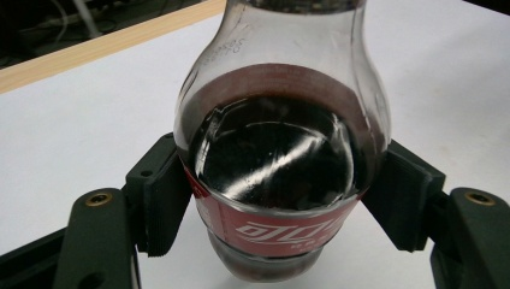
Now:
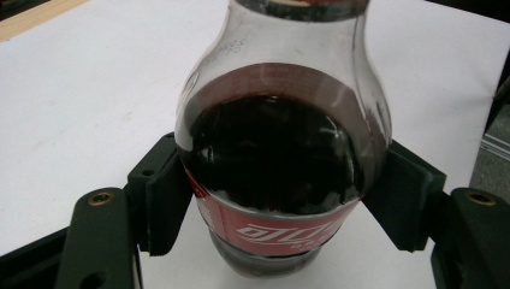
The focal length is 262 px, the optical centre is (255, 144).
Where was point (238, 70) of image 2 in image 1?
moved
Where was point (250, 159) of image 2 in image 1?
moved
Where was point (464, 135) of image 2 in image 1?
out of view
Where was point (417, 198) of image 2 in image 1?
on the gripper
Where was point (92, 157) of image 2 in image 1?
hidden
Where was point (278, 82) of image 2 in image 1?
moved
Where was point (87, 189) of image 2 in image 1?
hidden
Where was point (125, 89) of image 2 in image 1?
hidden
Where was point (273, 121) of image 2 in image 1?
moved
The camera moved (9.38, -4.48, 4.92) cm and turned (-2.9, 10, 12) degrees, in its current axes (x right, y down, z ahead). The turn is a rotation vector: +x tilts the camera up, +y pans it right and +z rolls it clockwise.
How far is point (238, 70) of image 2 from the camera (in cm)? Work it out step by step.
Match in image 1: it moved, so can't triangulate
Depth ~ 7.1 cm
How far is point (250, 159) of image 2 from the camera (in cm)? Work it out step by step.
Match in image 1: it moved, so can't triangulate
Depth ~ 7.0 cm
